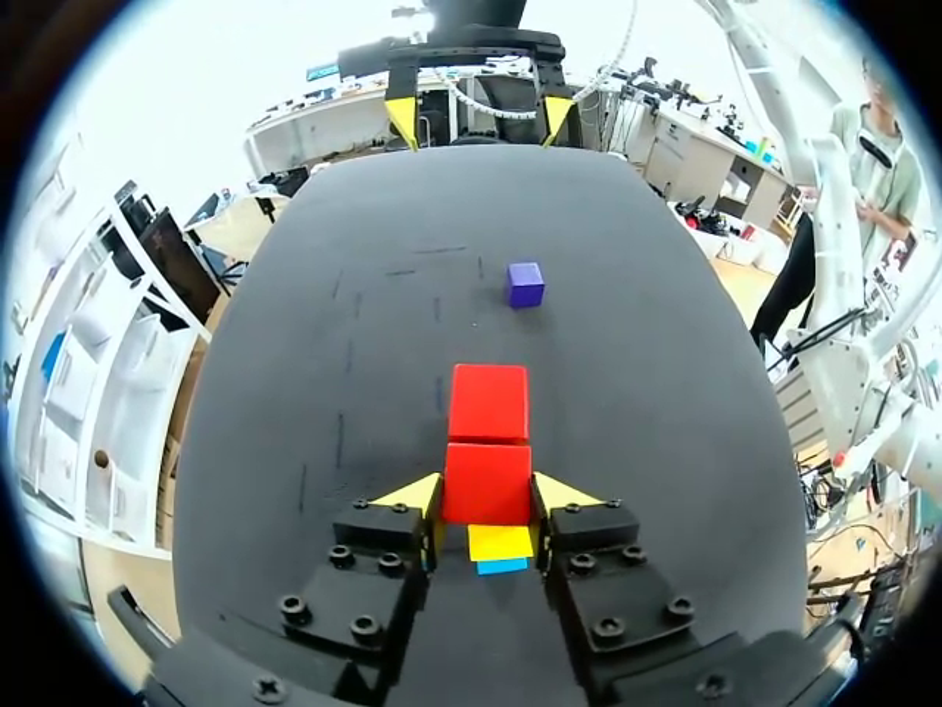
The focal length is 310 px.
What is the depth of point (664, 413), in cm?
24.1
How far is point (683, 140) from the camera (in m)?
1.158
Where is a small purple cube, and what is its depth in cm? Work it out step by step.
Position in the image: (524, 279)
Endpoints: (526, 262), (526, 307)
Size in the image = 307 - 262 = 45 px
Actual size ≈ 4.3 cm
Distance from the camera = focal length * actual size / size in the image = 310 * 4.3 / 45 = 29.6 cm
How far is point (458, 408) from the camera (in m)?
0.114
